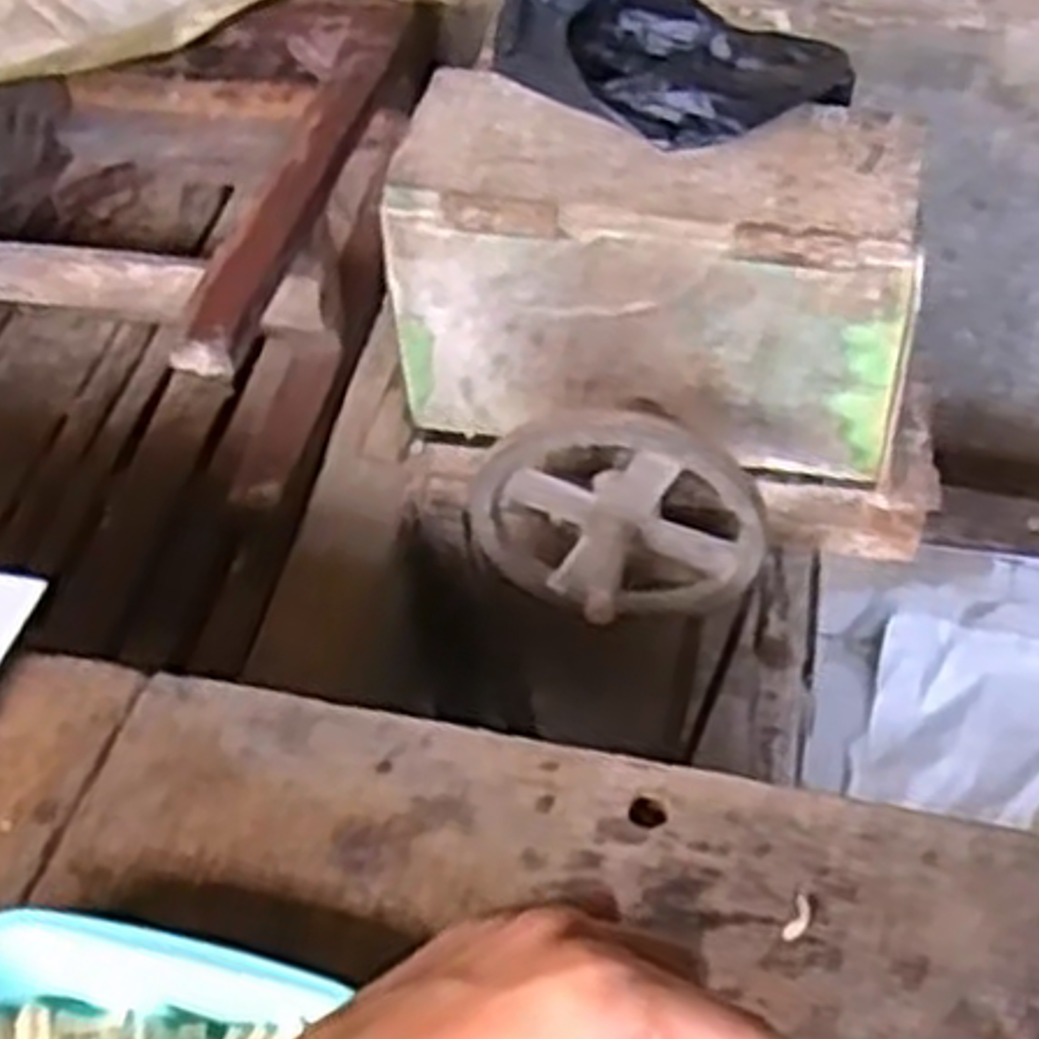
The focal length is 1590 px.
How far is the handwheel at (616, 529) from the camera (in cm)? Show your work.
Opposite edges: (466, 519), (765, 519)
Physical size ≈ 19.8 cm
Size in the image = 765 - 466 = 299 px
Depth = focal length × physical size / size in the image = 1590 × 19.8 / 299 = 105.3 cm
